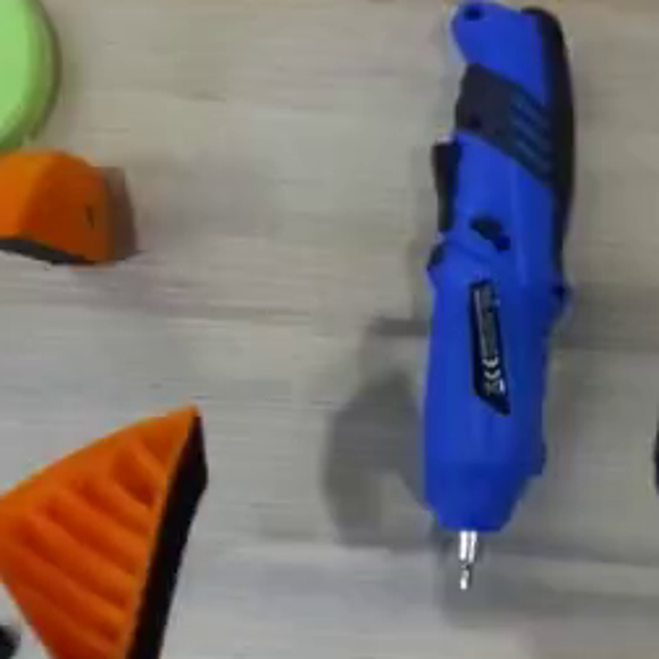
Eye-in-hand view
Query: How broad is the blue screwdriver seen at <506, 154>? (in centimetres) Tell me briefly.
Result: Approximately 5 cm.
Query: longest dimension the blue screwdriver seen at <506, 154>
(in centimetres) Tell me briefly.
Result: 20 cm or so.
